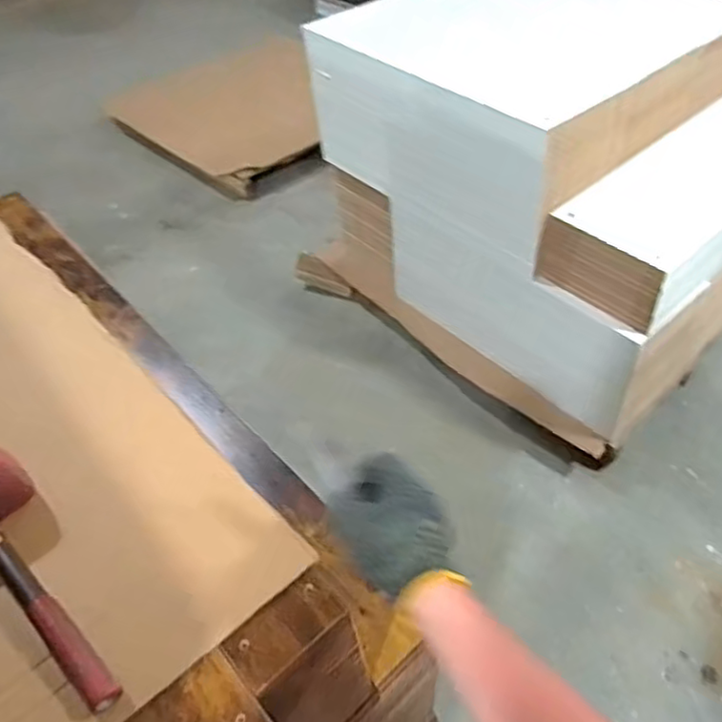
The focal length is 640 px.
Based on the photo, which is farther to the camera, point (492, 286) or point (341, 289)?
point (341, 289)

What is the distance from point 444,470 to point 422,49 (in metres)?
1.194

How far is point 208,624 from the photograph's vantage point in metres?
0.569

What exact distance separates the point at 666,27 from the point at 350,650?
165.2 cm

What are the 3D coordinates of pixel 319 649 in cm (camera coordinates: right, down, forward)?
(-3.5, 24.9, 57.2)

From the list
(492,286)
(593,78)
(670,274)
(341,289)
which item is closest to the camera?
(670,274)

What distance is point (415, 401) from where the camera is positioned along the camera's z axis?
81.68 inches

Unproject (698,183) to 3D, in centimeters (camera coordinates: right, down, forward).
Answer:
(79.8, -42.1, 144.0)

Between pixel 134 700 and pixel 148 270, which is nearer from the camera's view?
pixel 134 700

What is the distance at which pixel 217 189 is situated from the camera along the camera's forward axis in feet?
8.215

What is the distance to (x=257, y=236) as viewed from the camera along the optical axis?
7.870 feet

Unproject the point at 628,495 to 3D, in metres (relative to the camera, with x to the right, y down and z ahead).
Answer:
(0.693, 0.347, 1.613)

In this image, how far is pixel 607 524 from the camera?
159.8 centimetres

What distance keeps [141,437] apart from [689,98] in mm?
1551

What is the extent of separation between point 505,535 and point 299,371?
3.067 feet

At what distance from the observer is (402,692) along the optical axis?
0.796m

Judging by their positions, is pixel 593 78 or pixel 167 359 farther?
pixel 593 78

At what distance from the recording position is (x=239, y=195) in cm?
251.3

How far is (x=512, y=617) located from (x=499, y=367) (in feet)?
2.261

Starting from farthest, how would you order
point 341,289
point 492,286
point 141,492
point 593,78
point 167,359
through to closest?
point 341,289 → point 492,286 → point 593,78 → point 167,359 → point 141,492

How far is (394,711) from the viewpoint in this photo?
812 millimetres

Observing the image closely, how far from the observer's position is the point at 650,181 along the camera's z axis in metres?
1.440

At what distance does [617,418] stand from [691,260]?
42.1 cm
